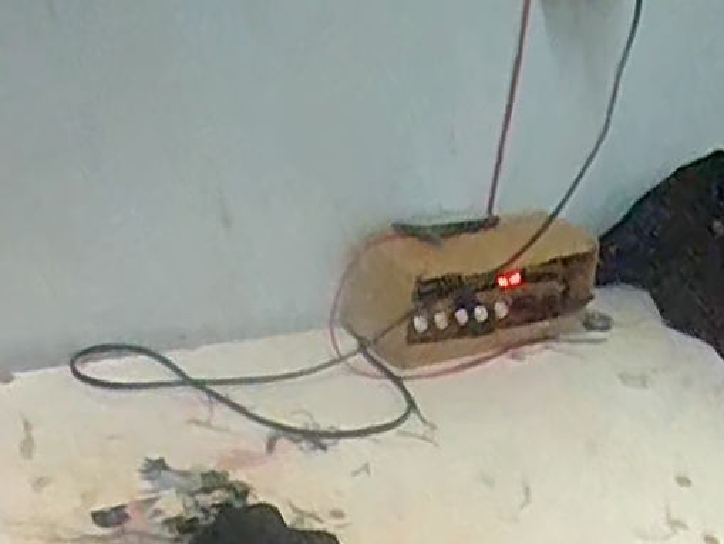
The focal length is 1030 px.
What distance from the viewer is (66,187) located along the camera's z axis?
54.7 centimetres

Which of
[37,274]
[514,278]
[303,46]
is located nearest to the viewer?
[303,46]

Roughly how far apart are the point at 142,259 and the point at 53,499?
19.3 cm

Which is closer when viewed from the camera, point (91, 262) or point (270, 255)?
point (91, 262)

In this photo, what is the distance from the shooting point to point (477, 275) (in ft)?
2.472

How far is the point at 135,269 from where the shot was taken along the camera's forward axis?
71.2cm

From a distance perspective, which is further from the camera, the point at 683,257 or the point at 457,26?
the point at 683,257

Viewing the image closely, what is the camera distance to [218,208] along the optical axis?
683 mm

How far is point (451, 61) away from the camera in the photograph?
0.713 metres

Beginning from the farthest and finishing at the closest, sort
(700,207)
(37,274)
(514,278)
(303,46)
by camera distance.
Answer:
(700,207) > (514,278) > (37,274) > (303,46)

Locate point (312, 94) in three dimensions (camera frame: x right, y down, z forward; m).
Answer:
(-0.030, -0.107, 0.620)

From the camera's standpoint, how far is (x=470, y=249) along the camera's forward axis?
748 millimetres

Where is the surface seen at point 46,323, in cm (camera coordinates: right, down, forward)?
(-23.2, 3.8, 75.2)

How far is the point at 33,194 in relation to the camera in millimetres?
543

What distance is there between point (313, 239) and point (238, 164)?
0.500ft

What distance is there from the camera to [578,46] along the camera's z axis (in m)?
0.767

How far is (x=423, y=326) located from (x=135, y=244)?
21.1cm

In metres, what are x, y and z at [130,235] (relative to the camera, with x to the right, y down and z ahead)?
(-0.149, -0.023, 0.659)

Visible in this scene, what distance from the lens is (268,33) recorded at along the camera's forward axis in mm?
519

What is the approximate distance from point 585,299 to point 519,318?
0.200 feet

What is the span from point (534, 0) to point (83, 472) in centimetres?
44.8

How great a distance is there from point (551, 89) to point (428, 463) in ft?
1.025

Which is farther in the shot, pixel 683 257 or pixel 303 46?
pixel 683 257
